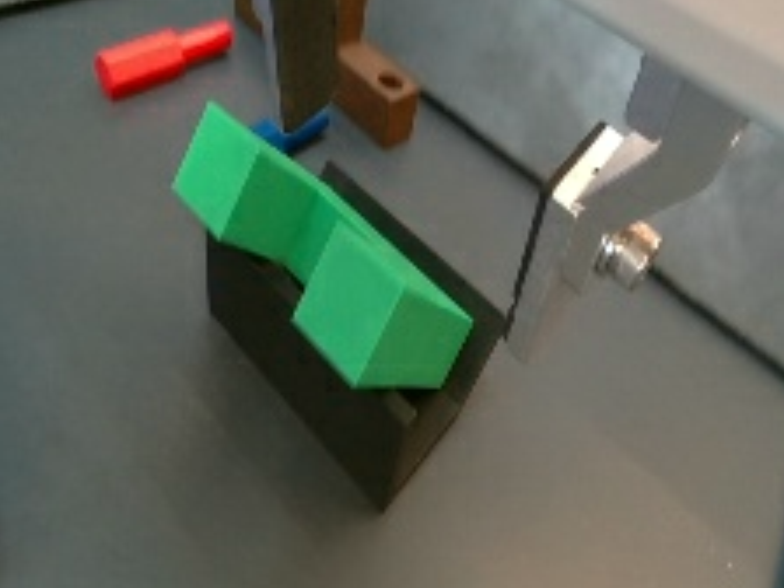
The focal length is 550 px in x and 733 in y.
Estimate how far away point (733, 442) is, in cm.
29.4
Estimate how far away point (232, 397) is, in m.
0.255
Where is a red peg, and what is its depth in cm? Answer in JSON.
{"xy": [148, 61], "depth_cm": 37.3}
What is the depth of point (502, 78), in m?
0.413
